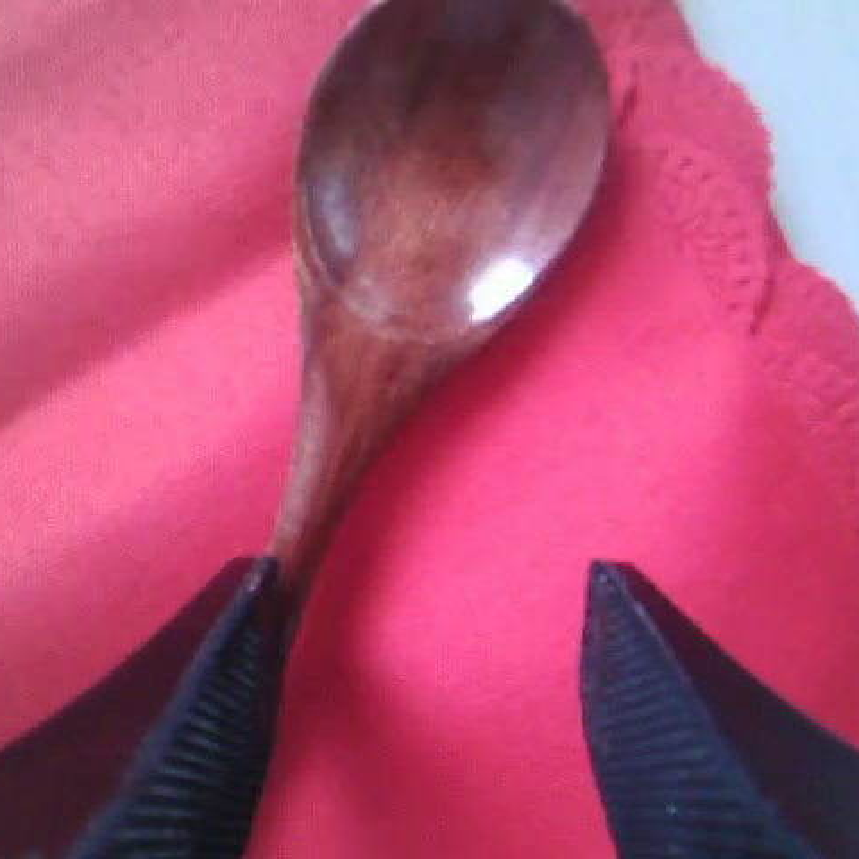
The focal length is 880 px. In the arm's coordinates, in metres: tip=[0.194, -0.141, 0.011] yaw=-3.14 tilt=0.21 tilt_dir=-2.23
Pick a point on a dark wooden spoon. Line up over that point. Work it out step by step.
Dark wooden spoon: pixel (439, 179)
Where the gripper would land: (425, 567)
Error right in the picture: about 0.002 m
Error up in the picture: about 0.060 m
Picture right, in the arm's axes = (cos(yaw), sin(yaw)) = (cos(-3.14), sin(-3.14)) = (-1.000, -0.002)
Picture up, in the arm's axes = (-sin(yaw), cos(yaw)) = (0.002, -1.000)
Move = error right * picture right + error up * picture up = 0.002 * (-1.000, -0.002) + 0.060 * (0.002, -1.000) = (-0.002, -0.060) m
New position = tip + move = (0.194, -0.141) + (-0.002, -0.060) = (0.192, -0.201) m
Length of the move = sqrt((-0.002)^2 + (-0.060)^2) = 0.060 m
Lined up before the move (within 0.02 m)? 0.060 >= 0.02, so no
